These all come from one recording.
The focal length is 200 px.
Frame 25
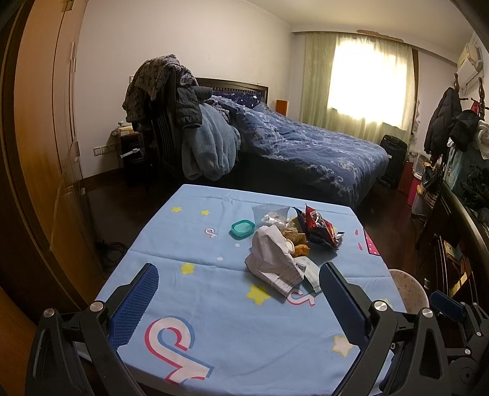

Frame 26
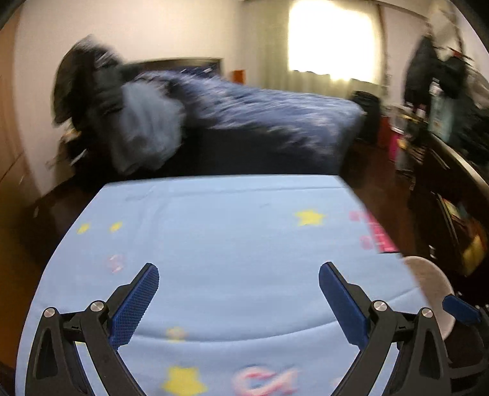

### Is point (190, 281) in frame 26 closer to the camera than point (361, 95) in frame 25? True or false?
True

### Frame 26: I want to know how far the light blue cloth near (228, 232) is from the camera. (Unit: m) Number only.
0.28

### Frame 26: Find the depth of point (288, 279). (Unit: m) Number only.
0.21

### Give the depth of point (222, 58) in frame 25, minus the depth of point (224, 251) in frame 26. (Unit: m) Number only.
1.98

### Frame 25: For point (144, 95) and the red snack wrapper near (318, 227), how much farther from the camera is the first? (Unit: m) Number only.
0.43

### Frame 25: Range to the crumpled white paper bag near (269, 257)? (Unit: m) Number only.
0.32

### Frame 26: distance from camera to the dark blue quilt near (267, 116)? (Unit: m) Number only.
0.69

